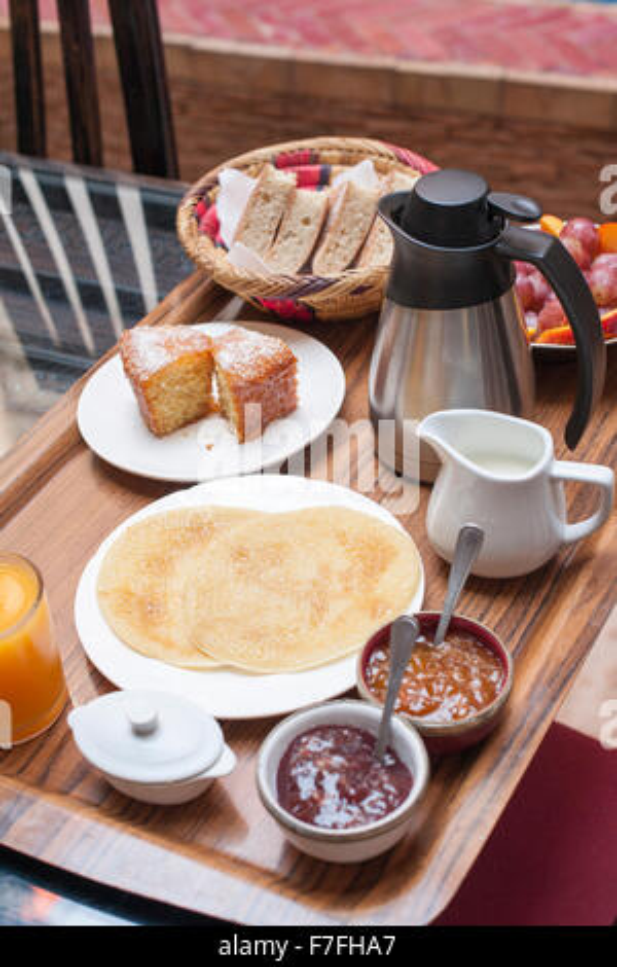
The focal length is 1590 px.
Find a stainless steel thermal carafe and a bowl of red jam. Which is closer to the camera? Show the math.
Stainless steel thermal carafe: at (467, 313), depth ≈ 114.7 cm
Bowl of red jam: at (342, 780), depth ≈ 98.2 cm
Compare the depths: 98.2 < 114.7
Closer: bowl of red jam
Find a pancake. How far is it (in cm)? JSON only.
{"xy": [295, 587], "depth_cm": 113.5}
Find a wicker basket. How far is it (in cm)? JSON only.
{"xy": [293, 287], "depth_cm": 130.8}
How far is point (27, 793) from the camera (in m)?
1.037
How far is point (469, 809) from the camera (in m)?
1.014
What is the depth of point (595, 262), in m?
1.354
